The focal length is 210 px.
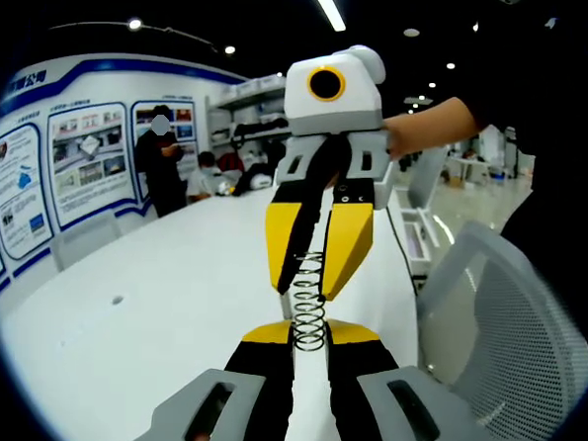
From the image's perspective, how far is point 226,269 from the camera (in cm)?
47.4

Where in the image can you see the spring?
(308, 311)

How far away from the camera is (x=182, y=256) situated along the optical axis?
0.553 m

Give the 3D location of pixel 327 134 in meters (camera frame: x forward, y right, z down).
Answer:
(0.159, 0.027, -0.070)

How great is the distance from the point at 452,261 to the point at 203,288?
1.545 ft

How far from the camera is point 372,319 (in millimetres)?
283

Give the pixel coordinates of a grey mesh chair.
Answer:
[507, 326]

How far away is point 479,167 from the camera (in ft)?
12.071

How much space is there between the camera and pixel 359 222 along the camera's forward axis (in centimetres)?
9.5

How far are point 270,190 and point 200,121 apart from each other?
1.967 m

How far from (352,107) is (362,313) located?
0.294m

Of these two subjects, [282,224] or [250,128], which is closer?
[282,224]

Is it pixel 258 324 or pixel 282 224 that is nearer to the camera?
pixel 282 224

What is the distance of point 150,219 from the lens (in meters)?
1.961

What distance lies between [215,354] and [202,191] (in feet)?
6.974

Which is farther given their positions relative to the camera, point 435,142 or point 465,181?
point 465,181

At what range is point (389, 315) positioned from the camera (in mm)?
283

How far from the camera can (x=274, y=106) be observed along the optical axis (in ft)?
9.486

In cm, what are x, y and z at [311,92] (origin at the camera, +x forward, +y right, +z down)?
(13.3, 1.2, -9.4)
